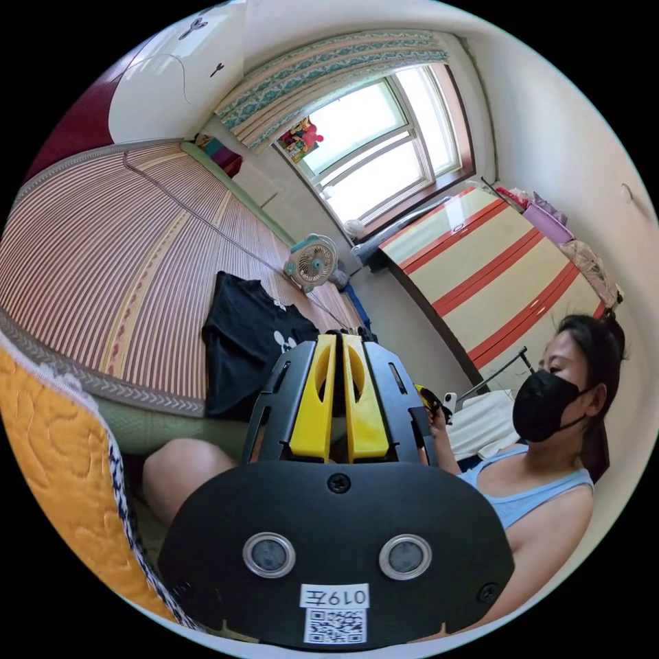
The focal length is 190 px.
[request] What depth does the camera see the surface at <441, 271> at (meters)? Answer in JSON.
[reply] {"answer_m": 1.65}
[request] i need the depth for the surface at <243, 248>
I need it in meters. Answer in JSON.
[reply] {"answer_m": 0.90}
[request] camera to the surface at <454, 317> distance pls
I need it in meters. Answer in JSON.
[reply] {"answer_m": 1.51}
[request] What's the z-distance of the surface at <421, 340> from the camera (meters)? Answer in JSON.
[reply] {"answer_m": 2.25}
[request] The surface at <348, 266> — depth (meters)? Answer in JSON.
[reply] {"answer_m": 2.79}
[request] How far apart are the surface at <454, 317> and the surface at <243, 248> in real space, point to point (meters)? Answer in JSON.
[reply] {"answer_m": 1.69}
[request] Compute the depth of the surface at <282, 201> in camera coordinates. I need it in meters. Answer in JSON.
[reply] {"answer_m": 1.77}
